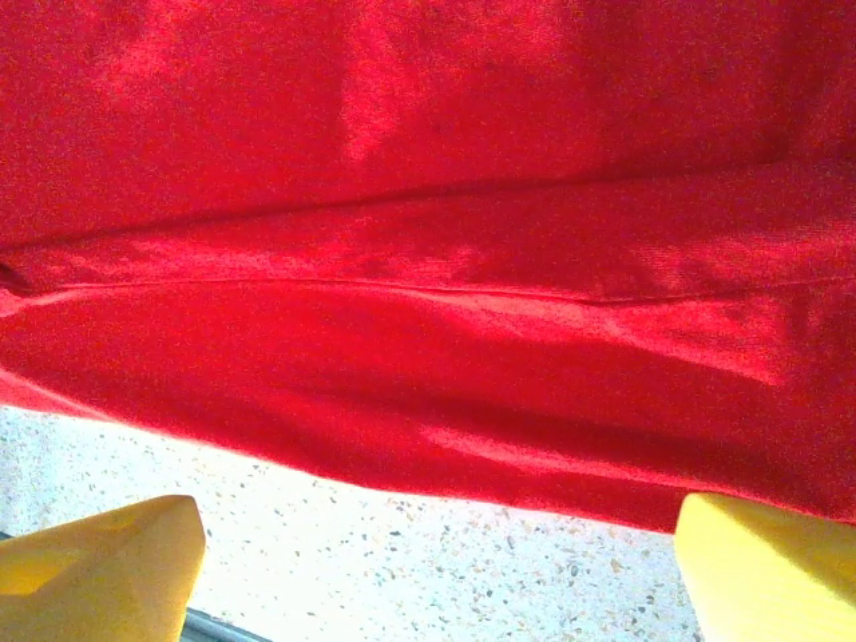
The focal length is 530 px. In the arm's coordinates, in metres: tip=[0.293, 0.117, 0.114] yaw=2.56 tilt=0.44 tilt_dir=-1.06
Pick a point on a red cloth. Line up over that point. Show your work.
Red cloth: at (498, 250)
Where the gripper would land: (547, 357)
Error right in the image ≈ -0.016 m
Error up in the image ≈ 0.037 m
Image right, in the arm's axes = (cos(yaw), sin(yaw)) = (cos(2.56), sin(2.56)) = (-0.836, 0.549)
Image up, in the arm's axes = (-sin(yaw), cos(yaw)) = (-0.549, -0.836)
Move = error right * image right + error up * image up = -0.016 * (-0.836, 0.549) + 0.037 * (-0.549, -0.836) = (-0.007, -0.040) m
Goal = tip + move = (0.293, 0.117) + (-0.007, -0.040) = (0.286, 0.077) m
Length of the move = sqrt((-0.007)^2 + (-0.040)^2) = 0.041 m
Lined up before the move (within 0.02 m)? 0.041 >= 0.02, so no
